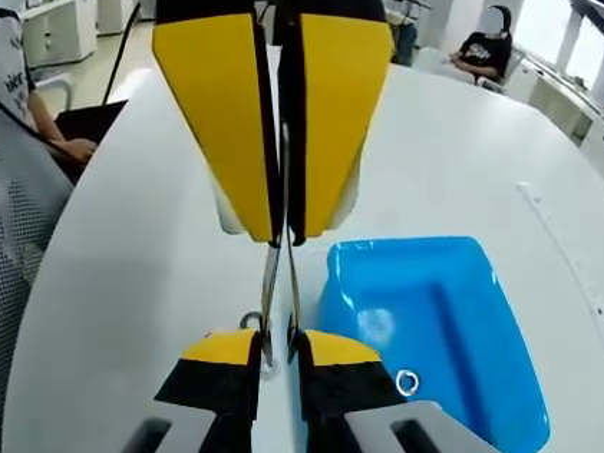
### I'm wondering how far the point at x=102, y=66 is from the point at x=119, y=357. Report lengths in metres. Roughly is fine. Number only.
2.98

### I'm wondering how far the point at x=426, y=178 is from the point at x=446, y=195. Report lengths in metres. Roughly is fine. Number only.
0.03

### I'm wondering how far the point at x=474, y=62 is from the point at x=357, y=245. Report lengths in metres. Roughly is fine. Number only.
2.26

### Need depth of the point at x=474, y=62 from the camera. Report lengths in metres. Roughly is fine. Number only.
1.69

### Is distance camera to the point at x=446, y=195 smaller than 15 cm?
No.

